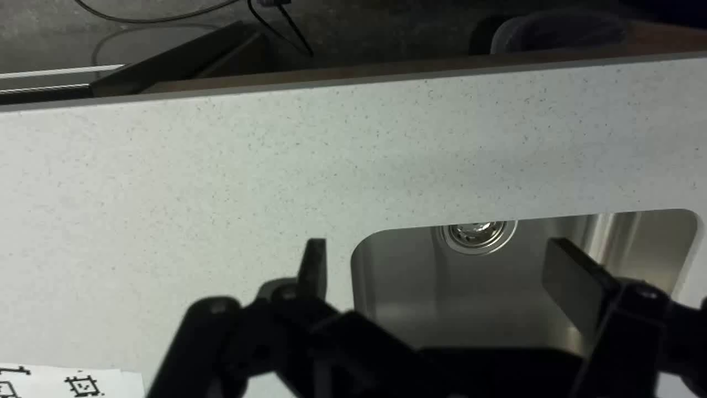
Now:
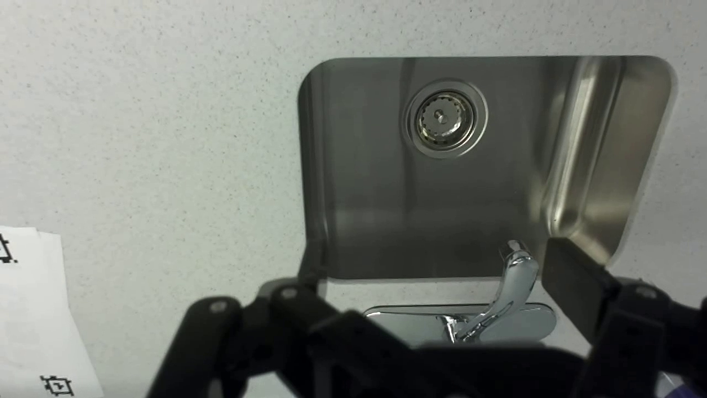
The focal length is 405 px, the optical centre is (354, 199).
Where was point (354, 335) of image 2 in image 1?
on the gripper
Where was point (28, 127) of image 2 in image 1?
[111, 297]
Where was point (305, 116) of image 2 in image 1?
[355, 267]
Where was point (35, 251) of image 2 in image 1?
[116, 386]
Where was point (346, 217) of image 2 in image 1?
[384, 310]
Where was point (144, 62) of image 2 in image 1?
[213, 244]
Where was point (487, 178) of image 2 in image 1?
[517, 269]
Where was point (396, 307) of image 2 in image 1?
out of view
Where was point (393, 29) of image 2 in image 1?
[437, 205]
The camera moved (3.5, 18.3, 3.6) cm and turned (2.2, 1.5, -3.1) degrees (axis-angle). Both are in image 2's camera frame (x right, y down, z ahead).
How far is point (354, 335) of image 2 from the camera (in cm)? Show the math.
Match in image 1: it moves with the camera, so can't triangulate
Depth by eye ≈ 9.1 cm
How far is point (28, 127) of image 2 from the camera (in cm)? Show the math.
Match in image 1: (111, 297)
Lens distortion: small
With the camera's turn undone = (111, 297) rotated by (-2.2, -1.5, 3.1) degrees = (88, 301)
Parallax in y = 301 - 127 = 174 px
Pixels from centre = 301 - 199 = 102 px
Depth = (focal length · move down - pixels from centre · move ahead) / parallax = (405 · 18.3 - 102 · 3.6) / 174 = (7411.5 - 367.2) / 174 = 7044.3 / 174 = 40.5 cm
